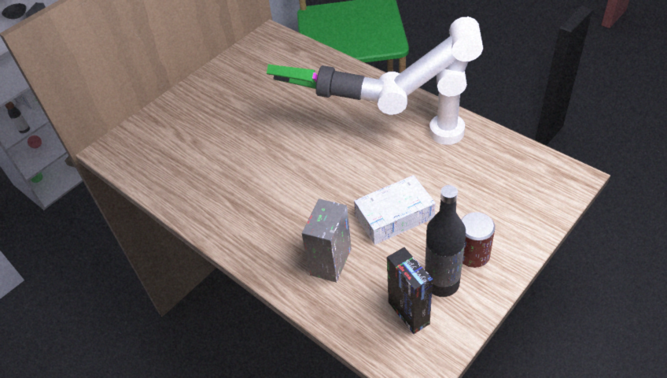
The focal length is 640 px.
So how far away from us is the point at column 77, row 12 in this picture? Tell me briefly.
Depth: 1.55 metres.
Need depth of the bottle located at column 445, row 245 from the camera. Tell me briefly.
Close to 1.22 metres.
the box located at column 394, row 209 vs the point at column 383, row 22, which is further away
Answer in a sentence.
The point at column 383, row 22 is further away.
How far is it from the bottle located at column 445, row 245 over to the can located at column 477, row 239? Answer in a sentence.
That's roughly 0.13 metres.
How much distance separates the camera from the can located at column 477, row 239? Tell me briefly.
About 1.32 metres from the camera.
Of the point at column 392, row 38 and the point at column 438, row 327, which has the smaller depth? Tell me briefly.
Going with the point at column 438, row 327.
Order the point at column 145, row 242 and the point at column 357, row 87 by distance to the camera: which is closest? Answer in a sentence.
The nearer one is the point at column 357, row 87.
